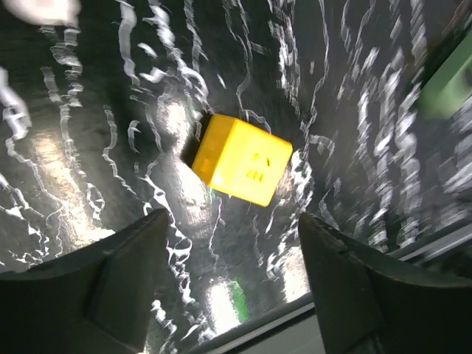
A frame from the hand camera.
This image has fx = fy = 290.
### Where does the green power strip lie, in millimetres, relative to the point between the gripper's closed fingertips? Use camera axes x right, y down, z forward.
(265, -133, 205)

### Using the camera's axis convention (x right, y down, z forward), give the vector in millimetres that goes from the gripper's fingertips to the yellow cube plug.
(5, -34, 84)

